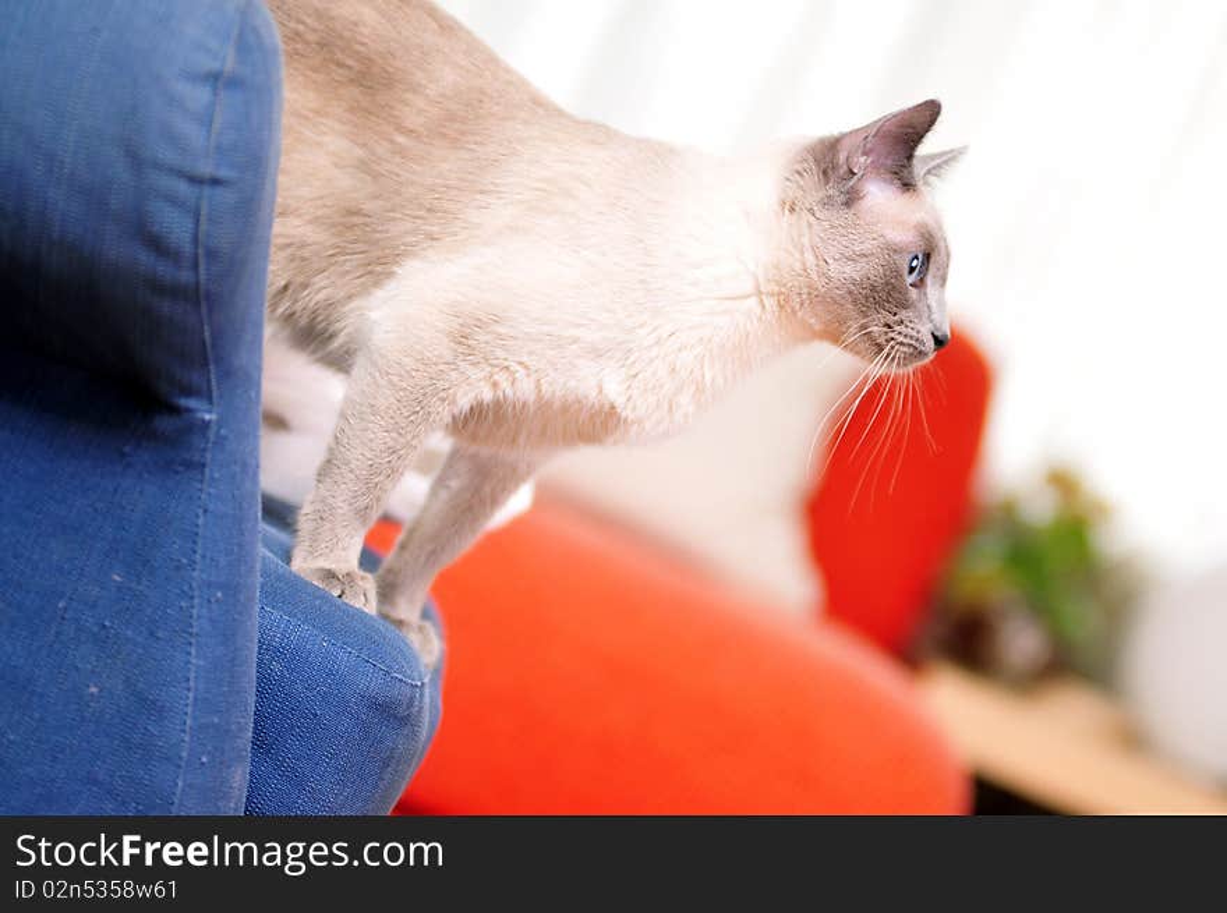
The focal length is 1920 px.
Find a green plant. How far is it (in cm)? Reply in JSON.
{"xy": [1035, 586], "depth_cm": 183.9}
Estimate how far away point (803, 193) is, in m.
0.736
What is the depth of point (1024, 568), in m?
1.845
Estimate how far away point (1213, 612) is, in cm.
162.1
